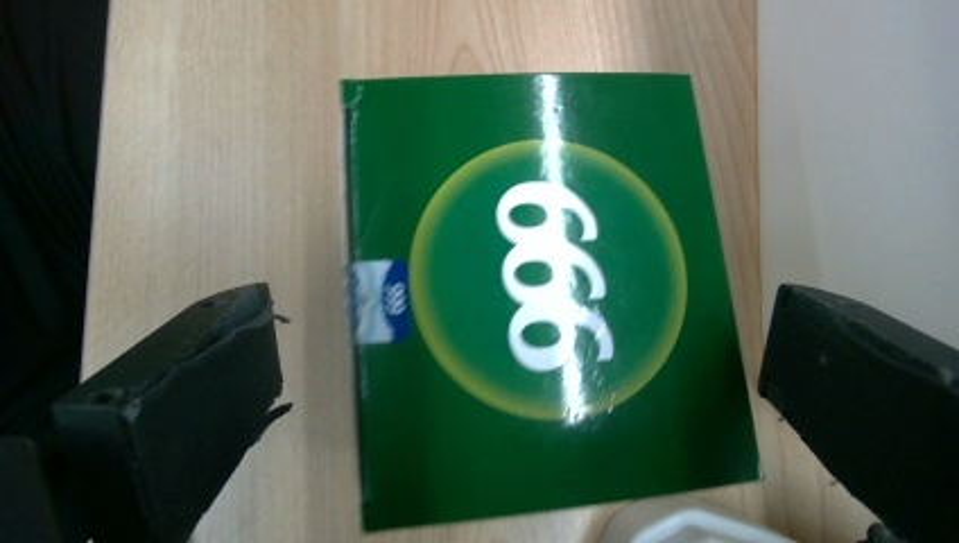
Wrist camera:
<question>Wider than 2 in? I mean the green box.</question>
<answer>yes</answer>
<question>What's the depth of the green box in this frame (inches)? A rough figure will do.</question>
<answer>4</answer>
